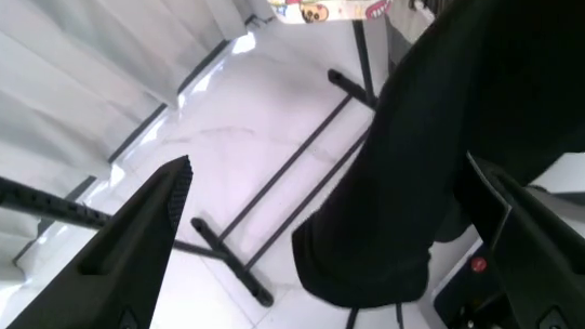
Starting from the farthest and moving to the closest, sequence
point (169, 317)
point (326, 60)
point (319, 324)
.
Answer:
point (326, 60)
point (169, 317)
point (319, 324)

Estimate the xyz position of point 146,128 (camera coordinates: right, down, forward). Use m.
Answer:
(-0.604, -0.149, 1.466)

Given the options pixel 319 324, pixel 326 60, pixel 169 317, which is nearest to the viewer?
pixel 319 324

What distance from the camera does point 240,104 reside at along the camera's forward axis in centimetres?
139.8

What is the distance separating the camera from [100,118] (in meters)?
1.367

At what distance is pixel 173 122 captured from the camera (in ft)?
4.779

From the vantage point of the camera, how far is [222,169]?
130.9 centimetres

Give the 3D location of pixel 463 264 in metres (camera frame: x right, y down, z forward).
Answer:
(0.371, 0.218, 0.749)

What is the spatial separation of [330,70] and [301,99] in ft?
0.482

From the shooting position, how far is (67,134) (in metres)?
1.293

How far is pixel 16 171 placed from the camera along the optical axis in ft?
4.085

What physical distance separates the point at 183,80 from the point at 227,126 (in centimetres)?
30.5

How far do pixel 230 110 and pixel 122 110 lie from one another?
43.1 centimetres

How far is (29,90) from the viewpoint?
114.7 cm

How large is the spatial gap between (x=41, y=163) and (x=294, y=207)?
913 mm

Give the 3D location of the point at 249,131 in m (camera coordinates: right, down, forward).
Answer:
(-0.162, -0.123, 1.340)

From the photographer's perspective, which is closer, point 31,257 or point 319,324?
point 319,324

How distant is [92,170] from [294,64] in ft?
2.917

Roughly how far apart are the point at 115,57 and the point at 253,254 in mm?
826

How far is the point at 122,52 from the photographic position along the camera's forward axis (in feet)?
4.091

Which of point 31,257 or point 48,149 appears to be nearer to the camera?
point 48,149

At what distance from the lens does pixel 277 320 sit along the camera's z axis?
1.049 m

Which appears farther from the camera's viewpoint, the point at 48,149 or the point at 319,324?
the point at 48,149
